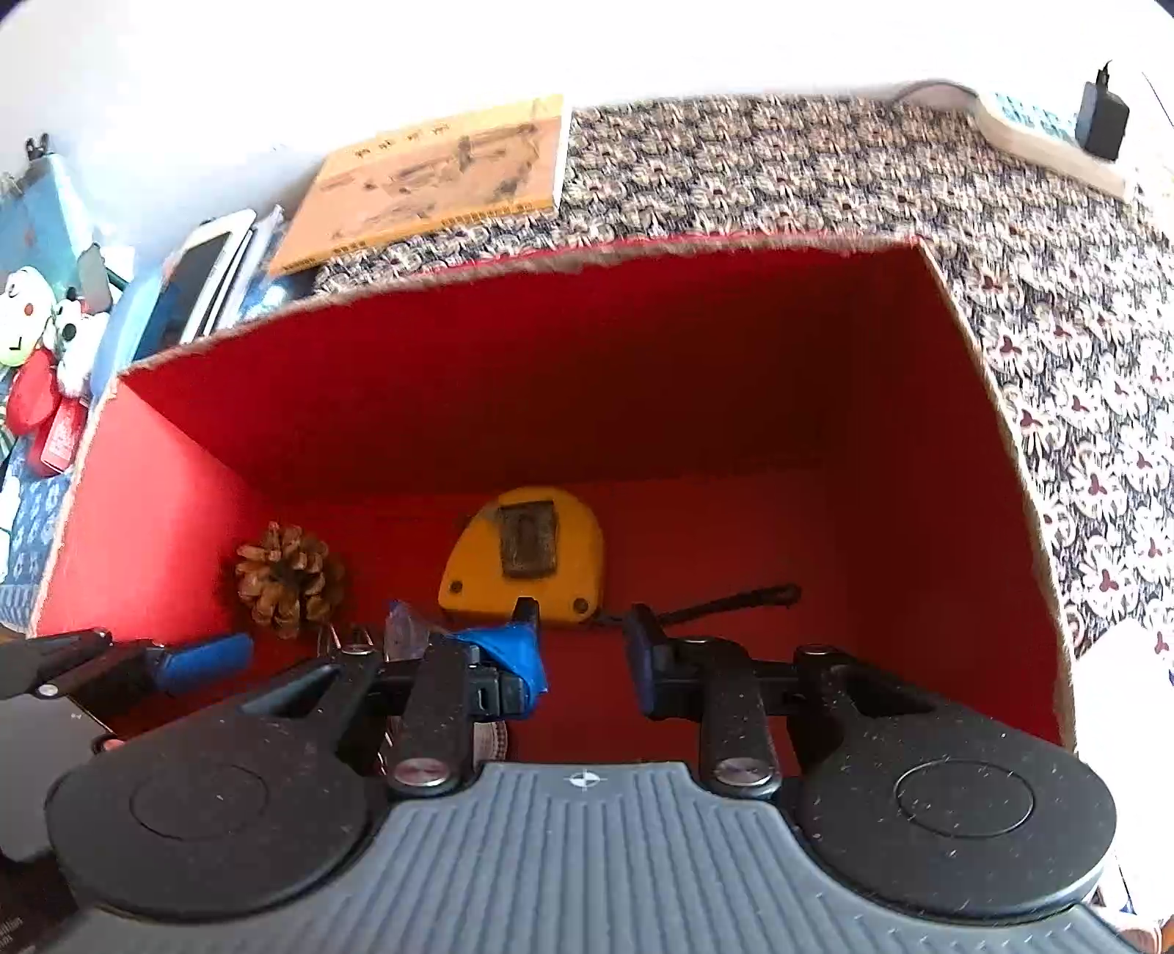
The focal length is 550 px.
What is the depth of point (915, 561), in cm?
13.4
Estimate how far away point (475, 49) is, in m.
0.356
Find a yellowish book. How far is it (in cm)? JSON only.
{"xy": [441, 184], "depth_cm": 36.2}
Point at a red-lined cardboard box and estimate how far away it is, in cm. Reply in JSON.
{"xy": [514, 397], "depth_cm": 17.7}
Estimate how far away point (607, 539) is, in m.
0.217
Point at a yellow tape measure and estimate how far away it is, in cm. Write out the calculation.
Location: (529, 558)
Edge pixels: (455, 547), (602, 559)
Span in pixels = √((602 - 455)² + (559 - 547)²) = 147 px
True span ≈ 5.8 cm
Depth = focal length · true span / span in pixels = 550 · 5.8 / 147 = 21.7 cm
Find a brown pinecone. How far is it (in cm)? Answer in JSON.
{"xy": [290, 580], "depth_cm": 20.7}
